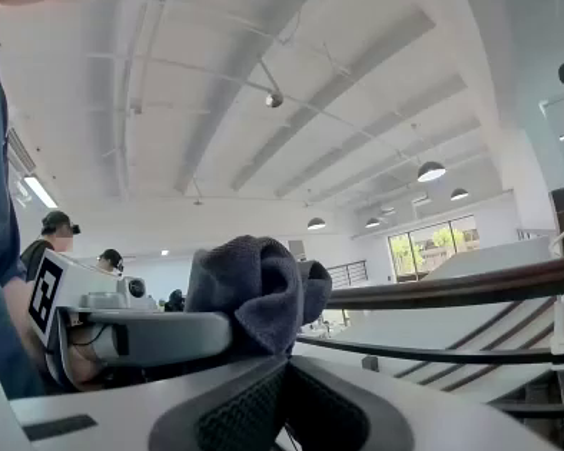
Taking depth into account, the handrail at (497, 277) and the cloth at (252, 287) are 59.9 centimetres apart.
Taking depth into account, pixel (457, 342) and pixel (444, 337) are 13.8 centimetres apart.
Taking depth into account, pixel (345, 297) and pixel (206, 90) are 340.1 centimetres apart.
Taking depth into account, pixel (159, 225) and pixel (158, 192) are 84.5 centimetres apart.
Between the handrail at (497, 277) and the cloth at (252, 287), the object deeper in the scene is the handrail.
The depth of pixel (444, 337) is 159.0 centimetres.
